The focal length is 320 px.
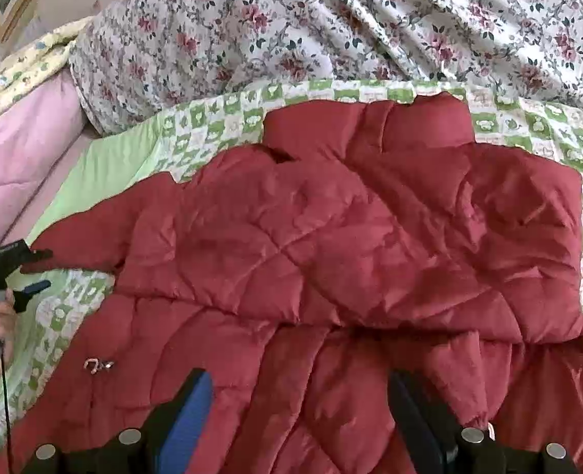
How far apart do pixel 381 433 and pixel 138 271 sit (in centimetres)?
27.0

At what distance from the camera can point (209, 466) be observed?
15.9 cm

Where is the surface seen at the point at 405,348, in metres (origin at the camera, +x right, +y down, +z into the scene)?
(0.069, 0.066, 0.173)

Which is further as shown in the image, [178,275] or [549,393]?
[178,275]

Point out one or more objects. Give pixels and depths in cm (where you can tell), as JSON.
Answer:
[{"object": "floral quilt", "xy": [394, 12]}, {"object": "red quilted jacket", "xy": [343, 267], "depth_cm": 21.2}]

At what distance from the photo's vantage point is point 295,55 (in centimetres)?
44.1

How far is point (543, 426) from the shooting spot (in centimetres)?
10.3

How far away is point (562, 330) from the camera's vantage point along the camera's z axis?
133mm

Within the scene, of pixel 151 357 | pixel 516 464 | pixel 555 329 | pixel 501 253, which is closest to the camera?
pixel 516 464

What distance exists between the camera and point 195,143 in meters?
0.559

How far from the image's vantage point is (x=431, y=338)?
166mm

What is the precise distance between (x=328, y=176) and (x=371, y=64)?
11.02 inches

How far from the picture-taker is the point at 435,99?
0.327m

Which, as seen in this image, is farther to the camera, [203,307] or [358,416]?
[203,307]

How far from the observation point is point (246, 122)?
517mm

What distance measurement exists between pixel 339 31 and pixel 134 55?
0.404 metres

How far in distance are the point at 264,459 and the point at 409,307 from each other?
128mm

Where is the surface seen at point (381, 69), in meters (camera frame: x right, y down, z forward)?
(0.133, -0.264, 0.425)
